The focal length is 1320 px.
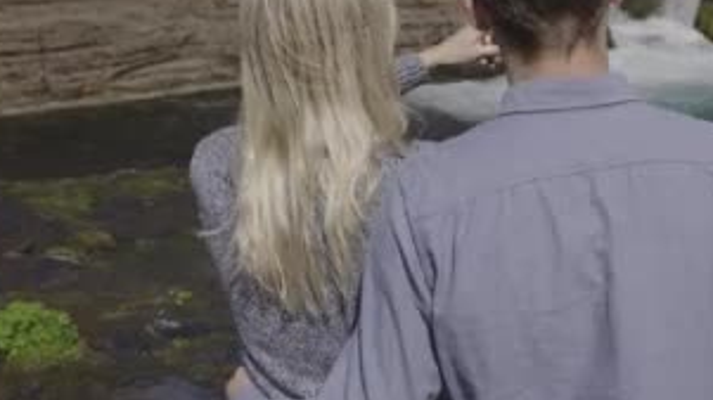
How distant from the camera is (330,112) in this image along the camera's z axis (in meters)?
2.76

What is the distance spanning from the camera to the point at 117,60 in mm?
18211

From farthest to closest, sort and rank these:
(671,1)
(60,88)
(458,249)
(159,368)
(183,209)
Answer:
(671,1) > (60,88) > (183,209) > (159,368) > (458,249)

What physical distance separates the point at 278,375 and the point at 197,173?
19.1 inches

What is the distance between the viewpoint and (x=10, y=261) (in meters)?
11.1

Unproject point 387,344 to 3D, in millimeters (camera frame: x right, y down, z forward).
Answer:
(57, 264, 2429)

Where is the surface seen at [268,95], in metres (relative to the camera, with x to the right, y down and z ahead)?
(-0.18, -0.22, 2.77)

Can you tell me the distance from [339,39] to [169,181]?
36.5 feet

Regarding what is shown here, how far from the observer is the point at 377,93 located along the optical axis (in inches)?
110

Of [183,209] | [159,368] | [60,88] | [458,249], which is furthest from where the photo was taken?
[60,88]

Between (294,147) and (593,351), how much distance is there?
793mm

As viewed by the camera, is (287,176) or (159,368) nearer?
(287,176)

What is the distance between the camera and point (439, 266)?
2.35 meters

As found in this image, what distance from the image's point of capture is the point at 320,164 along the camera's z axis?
277cm

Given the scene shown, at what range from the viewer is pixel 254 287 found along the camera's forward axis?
2.94 metres

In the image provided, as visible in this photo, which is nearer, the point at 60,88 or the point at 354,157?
the point at 354,157

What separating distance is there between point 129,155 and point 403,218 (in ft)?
45.1

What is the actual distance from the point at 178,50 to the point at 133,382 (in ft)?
35.0

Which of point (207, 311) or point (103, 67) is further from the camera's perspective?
point (103, 67)

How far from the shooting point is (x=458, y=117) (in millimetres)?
16898

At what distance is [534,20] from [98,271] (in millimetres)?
8878

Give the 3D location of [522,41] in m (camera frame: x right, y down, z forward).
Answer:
(0.30, -0.29, 2.37)

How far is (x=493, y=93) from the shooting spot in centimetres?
1806
